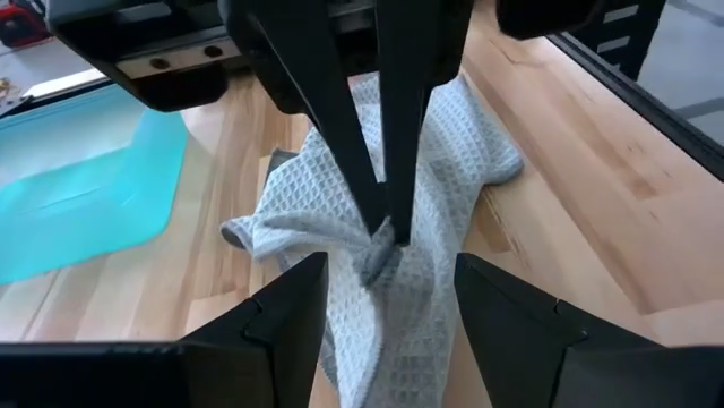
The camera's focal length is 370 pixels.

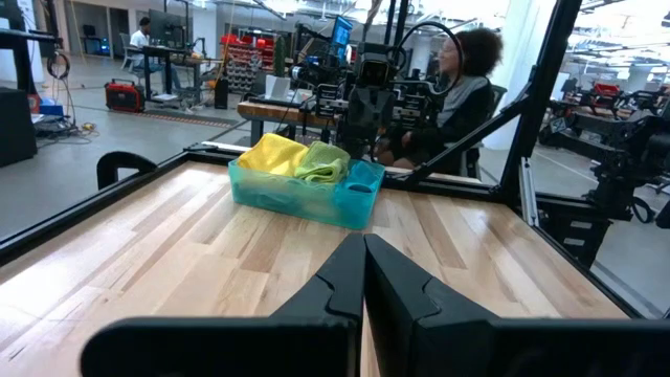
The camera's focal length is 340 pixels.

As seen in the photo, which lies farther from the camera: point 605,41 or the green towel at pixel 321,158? point 605,41
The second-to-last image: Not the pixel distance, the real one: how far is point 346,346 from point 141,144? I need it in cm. 25.0
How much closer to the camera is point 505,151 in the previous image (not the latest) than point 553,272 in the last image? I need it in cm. 21.9
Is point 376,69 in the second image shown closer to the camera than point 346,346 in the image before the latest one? No.
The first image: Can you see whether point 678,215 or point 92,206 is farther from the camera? point 92,206
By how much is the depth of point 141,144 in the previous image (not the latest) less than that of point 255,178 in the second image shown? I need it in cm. 25.4
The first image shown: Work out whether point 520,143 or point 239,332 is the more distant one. point 520,143
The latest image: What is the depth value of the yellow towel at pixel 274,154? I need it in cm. 64.7
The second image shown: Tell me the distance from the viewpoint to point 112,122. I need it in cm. 442.4
